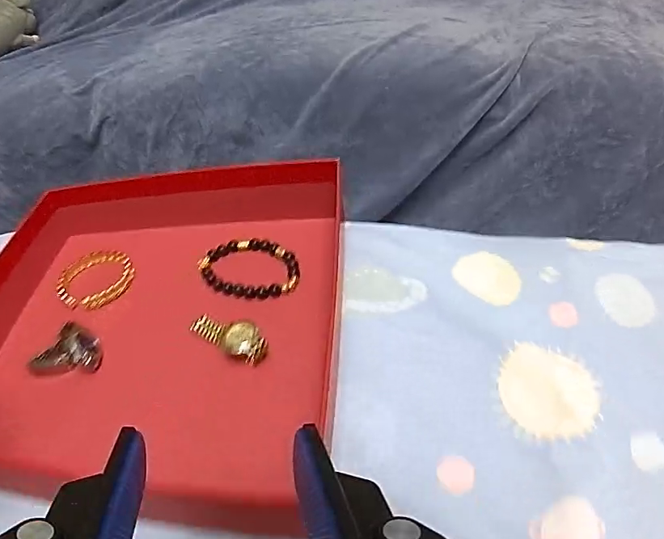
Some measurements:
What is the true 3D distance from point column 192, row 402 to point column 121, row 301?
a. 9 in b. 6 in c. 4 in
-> c.
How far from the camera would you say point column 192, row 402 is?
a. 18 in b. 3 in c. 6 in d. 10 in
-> d.
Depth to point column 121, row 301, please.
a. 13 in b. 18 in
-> a.
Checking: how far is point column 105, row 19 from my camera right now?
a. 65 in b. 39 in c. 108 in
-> b.
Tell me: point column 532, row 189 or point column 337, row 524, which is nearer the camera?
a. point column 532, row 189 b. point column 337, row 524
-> b.
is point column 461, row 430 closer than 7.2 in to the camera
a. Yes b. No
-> b.
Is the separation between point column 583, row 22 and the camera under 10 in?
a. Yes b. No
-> b.
